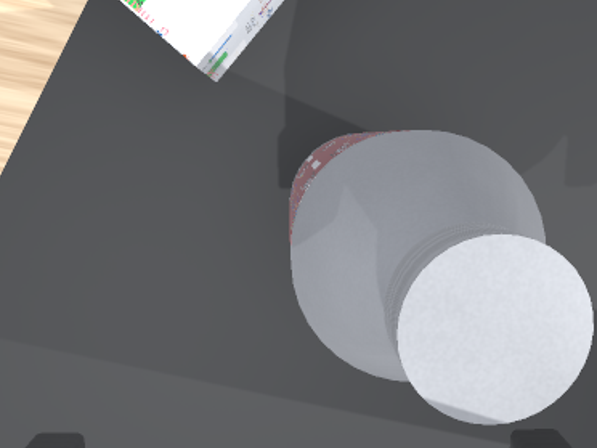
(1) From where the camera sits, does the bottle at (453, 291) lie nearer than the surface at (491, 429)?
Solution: Yes.
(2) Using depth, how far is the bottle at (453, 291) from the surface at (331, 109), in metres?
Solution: 0.183 m.
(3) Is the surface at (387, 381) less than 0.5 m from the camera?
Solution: Yes.
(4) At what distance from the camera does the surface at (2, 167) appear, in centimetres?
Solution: 26.5 cm.
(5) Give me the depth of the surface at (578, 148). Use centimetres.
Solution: 26.8 cm.
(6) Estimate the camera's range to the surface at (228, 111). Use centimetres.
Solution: 26.3 cm.
